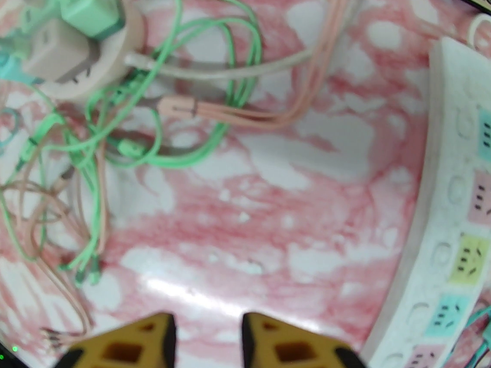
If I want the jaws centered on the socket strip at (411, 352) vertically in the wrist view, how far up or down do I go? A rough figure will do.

down by 8 cm

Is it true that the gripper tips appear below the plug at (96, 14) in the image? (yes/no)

yes

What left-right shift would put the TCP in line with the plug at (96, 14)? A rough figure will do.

left by 7 cm

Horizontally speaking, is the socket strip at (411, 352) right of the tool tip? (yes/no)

yes

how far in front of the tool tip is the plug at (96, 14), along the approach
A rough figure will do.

12 cm

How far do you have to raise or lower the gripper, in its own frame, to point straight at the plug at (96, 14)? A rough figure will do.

up by 11 cm

